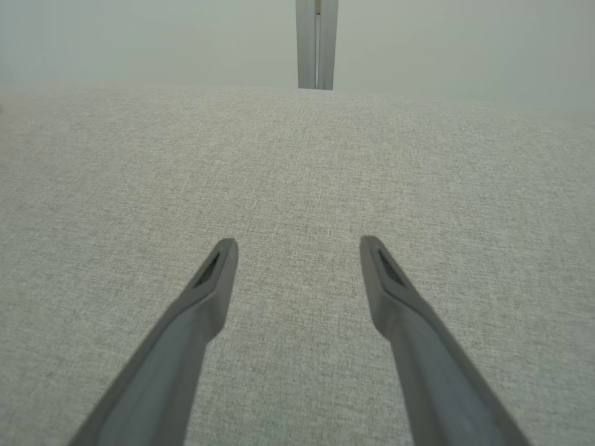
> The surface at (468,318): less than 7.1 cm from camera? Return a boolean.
False
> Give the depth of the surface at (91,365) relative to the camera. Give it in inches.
Along the camera's viewing axis, the surface at (91,365) is 5.5 in out.
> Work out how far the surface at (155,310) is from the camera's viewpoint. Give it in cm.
The surface at (155,310) is at a depth of 15.7 cm.
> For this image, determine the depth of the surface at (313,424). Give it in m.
Relative to the camera, the surface at (313,424) sits at a depth of 0.125 m.
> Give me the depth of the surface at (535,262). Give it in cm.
In this image, the depth of the surface at (535,262) is roughly 17.4 cm.
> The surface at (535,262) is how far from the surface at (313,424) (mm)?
A string stretched from the surface at (313,424) to the surface at (535,262) would measure 150 mm.
